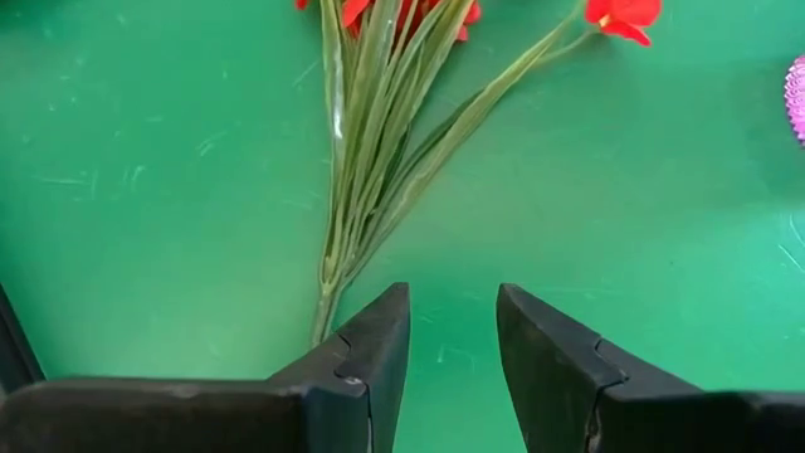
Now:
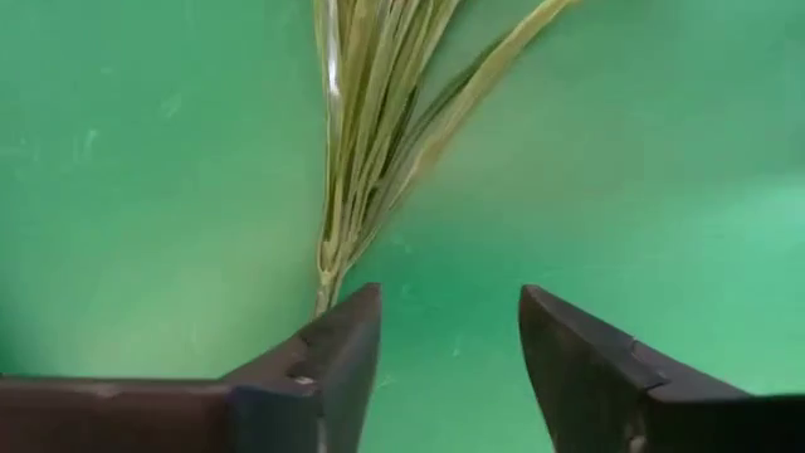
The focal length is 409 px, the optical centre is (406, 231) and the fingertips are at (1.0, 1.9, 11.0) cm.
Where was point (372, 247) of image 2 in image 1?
[367, 266]
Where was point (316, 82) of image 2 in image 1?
[322, 130]
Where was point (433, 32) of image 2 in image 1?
[420, 89]
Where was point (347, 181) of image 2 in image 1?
[347, 208]
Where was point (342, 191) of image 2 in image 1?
[342, 217]
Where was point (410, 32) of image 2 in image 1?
[401, 89]
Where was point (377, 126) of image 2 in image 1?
[374, 162]
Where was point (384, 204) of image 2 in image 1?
[378, 229]
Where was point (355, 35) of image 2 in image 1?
[356, 92]
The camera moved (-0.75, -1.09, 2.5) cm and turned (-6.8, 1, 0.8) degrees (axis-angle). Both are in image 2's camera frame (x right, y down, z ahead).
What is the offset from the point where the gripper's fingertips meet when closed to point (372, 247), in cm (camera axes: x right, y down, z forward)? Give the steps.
Same point in image 1: (367, 266)
Lens distortion: small
Without the rotation = (367, 266) rotated by (6.8, -1, -0.8) degrees = (360, 218)
Parallax in y = 218 - 247 = -29 px
Pixels from centre = 218 - 231 = -13 px
Depth = (focal length * move down - pixels from centre * move ahead) / parallax = (409 * (-1.09) - (-13) * 2.5) / (-29) = (-445.81 - (-32.5)) / (-29) = -413.31 / (-29) = 14.3 cm
Right of the camera = (x - centre x) * depth / focal length = (372 - 406) * 14.3 / 409 = -1.2 cm
Down from the camera = (y - centre y) * depth / focal length = (247 - 231) * 14.3 / 409 = 0.6 cm
From the fingertips = (right, down, depth) - fingertips = (-1.2, 0.6, 14.3) - (1.0, 1.9, 11.0) = (-2.2, -1.3, 3.3) cm
If I closed now, would that point be between the fingertips? no
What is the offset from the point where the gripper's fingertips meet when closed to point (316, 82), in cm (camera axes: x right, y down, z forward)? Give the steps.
Same point in image 1: (322, 130)
Lens distortion: small
Without the rotation = (322, 130) rotated by (6.8, -1, -0.8) degrees = (309, 77)
Parallax in x = 309 - 316 = -7 px, too small to triangulate
Estimated depth: about 14.8 cm
Right of the camera = (x - centre x) * depth / focal length = (316 - 406) * 14.8 / 409 = -3.3 cm
Down from the camera = (y - centre y) * depth / focal length = (82 - 231) * 14.8 / 409 = -5.4 cm
From the fingertips = (right, down, depth) - fingertips = (-3.3, -5.4, 14.8) - (1.0, 1.9, 11.0) = (-4.3, -7.3, 3.8) cm
If I closed now, would that point be between the fingertips? no
